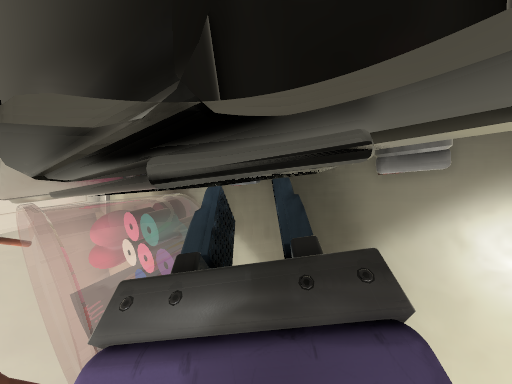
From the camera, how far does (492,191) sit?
94 mm

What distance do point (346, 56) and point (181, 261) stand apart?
0.476 ft

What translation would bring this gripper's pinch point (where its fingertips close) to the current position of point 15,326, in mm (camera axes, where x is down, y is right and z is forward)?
(241, -439, 209)

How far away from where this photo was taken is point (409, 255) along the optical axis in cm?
11.7

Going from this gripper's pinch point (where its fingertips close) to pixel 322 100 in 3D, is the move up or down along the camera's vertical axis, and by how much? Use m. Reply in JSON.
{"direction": "up", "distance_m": 0.017}

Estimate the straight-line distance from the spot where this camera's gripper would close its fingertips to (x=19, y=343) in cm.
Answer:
55.7

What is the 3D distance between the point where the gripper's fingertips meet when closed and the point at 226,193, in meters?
0.068

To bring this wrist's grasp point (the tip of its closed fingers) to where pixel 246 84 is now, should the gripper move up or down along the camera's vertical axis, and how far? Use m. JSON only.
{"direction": "up", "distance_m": 0.094}

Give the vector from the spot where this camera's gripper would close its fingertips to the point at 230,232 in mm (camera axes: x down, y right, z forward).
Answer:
(21, -14, -9)

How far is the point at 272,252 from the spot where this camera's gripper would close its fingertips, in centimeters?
6.9

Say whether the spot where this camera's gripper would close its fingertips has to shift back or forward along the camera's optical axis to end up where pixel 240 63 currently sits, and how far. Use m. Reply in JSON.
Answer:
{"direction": "forward", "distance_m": 0.021}

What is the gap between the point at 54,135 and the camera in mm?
15

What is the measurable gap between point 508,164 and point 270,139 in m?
0.132

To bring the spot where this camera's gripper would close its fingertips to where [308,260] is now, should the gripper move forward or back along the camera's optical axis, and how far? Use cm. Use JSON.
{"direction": "back", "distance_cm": 6.8}

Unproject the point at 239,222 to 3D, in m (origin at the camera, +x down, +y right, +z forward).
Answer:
(0.031, -0.017, 0.190)

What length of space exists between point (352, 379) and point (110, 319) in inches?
2.80

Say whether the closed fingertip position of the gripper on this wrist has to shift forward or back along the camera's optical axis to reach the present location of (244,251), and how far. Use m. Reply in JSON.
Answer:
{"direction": "forward", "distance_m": 0.062}

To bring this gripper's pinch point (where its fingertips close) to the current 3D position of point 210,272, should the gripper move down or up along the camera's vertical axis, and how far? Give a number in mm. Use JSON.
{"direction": "down", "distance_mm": 23}

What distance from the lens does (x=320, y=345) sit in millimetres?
45

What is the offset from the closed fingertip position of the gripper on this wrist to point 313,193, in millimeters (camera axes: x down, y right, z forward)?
(-5, 48, 12)
